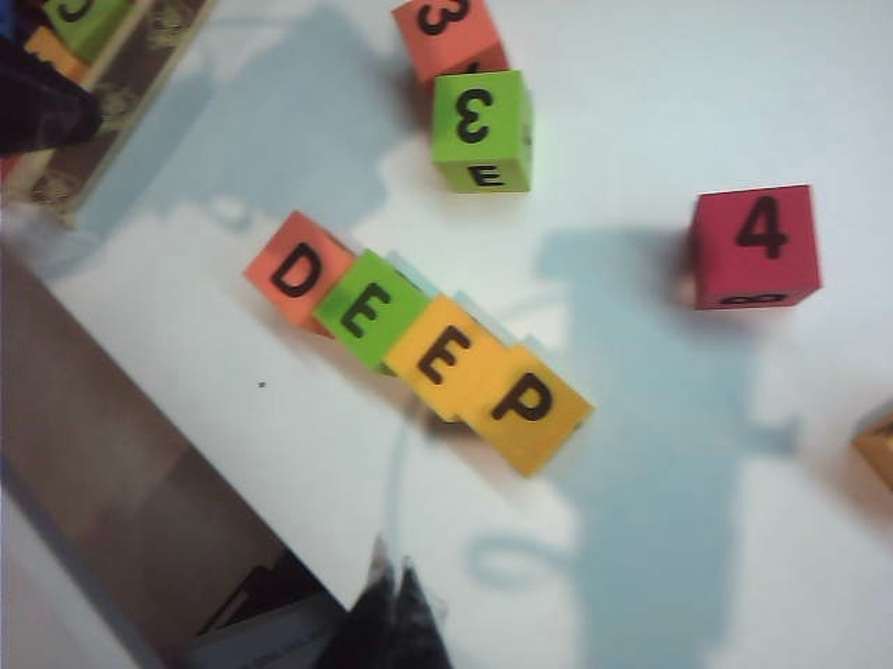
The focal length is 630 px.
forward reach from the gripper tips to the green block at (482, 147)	29 cm
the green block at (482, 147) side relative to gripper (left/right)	Right
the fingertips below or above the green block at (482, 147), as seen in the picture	Below
